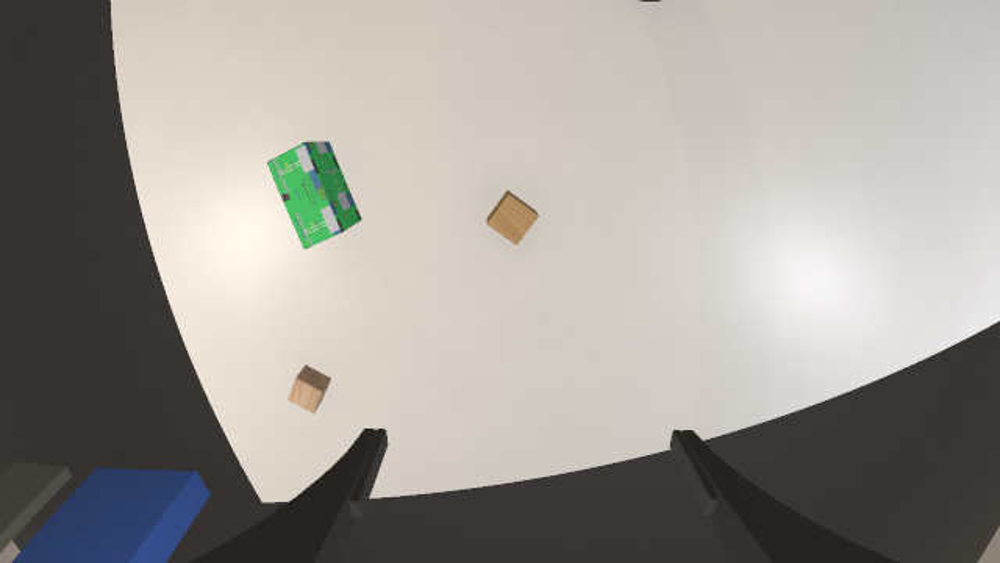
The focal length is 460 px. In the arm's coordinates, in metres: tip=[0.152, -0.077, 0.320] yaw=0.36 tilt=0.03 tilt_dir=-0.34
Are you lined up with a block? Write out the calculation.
Block: at (511, 218)
Going straight down, the gripper lands at: (503, 233)
Error right in the picture ≈ 0.005 m
Error up in the picture ≈ 0.018 m
Picture right, in the arm's axes = (cos(yaw), sin(yaw)) = (cos(0.36), sin(0.36)) = (0.936, 0.352)
Picture up, in the arm's axes = (-sin(yaw), cos(yaw)) = (-0.352, 0.936)
Move = error right × picture right + error up × picture up = 0.005 × (0.936, 0.352) + 0.018 × (-0.352, 0.936) = (-0.002, 0.019) m
New position = tip + move = (0.152, -0.077) + (-0.002, 0.019) = (0.150, -0.058) m
Distance to move = √((-0.002)² + 0.019²) = 0.019 m
Lined up (within 0.02 m)? 0.019 < 0.02, so yes
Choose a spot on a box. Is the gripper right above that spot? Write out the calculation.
Box: at (314, 191)
Going straight down, the gripper lands at: (503, 233)
Error right in the picture ≈ -0.145 m
Error up in the picture ≈ 0.044 m
Picture right, in the arm's axes = (cos(yaw), sin(yaw)) = (cos(0.36), sin(0.36)) = (0.936, 0.352)
Picture up, in the arm's axes = (-sin(yaw), cos(yaw)) = (-0.352, 0.936)
Move = error right × picture right + error up × picture up = -0.145 × (0.936, 0.352) + 0.044 × (-0.352, 0.936) = (-0.151, -0.010) m
New position = tip + move = (0.152, -0.077) + (-0.151, -0.010) = (0.001, -0.087) m
Distance to move = √((-0.151)² + (-0.010)²) = 0.151 m
Lined up (within 0.02 m)? 0.151 ≥ 0.02, so no
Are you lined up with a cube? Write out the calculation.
Cube: at (310, 388)
Going straight down, the gripper lands at: (503, 233)
Error right in the picture ≈ -0.180 m
Error up in the picture ≈ -0.142 m
Picture right, in the arm's axes = (cos(yaw), sin(yaw)) = (cos(0.36), sin(0.36)) = (0.936, 0.352)
Picture up, in the arm's axes = (-sin(yaw), cos(yaw)) = (-0.352, 0.936)
Move = error right × picture right + error up × picture up = -0.180 × (0.936, 0.352) + (-0.142) × (-0.352, 0.936) = (-0.118, -0.196) m
New position = tip + move = (0.152, -0.077) + (-0.118, -0.196) = (0.034, -0.273) m
Distance to move = √((-0.118)² + (-0.196)²) = 0.229 m
Lined up (within 0.02 m)? 0.229 ≥ 0.02, so no
